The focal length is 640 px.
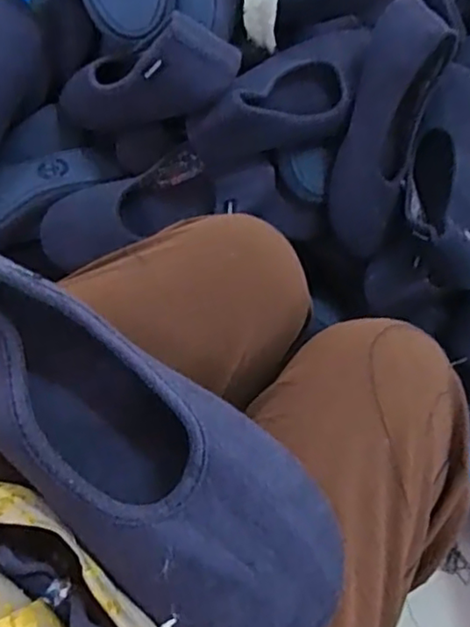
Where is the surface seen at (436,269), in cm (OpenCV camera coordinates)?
(21.5, -4.7, 69.9)

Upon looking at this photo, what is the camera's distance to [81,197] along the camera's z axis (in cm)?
71.1

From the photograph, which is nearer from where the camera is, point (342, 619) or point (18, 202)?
point (342, 619)

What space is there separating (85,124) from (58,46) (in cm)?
10.1

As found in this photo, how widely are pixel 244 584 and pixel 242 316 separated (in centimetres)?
15.9

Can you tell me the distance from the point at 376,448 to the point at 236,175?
1.425 ft

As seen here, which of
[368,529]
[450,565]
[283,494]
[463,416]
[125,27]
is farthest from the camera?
[450,565]

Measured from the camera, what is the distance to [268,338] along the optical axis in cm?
39.6

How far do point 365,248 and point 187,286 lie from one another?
395mm

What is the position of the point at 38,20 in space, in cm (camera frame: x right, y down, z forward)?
(-22.0, -32.6, 72.5)

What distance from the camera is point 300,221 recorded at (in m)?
0.743

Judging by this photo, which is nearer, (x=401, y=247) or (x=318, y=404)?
(x=318, y=404)

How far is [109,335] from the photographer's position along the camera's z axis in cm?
29.6

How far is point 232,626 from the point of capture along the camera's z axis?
10.81 inches

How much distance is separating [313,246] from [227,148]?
6.04 inches

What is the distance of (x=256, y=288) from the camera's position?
0.387 metres

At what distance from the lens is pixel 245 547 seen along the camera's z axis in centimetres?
27.5

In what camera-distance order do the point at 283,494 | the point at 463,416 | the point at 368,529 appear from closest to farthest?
the point at 283,494 → the point at 368,529 → the point at 463,416

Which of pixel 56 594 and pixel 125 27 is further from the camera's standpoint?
pixel 125 27

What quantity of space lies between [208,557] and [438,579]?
593 millimetres

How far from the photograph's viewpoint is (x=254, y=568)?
27.3cm

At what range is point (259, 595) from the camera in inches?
10.70

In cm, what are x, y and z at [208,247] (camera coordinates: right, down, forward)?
(-1.6, -3.9, 38.5)
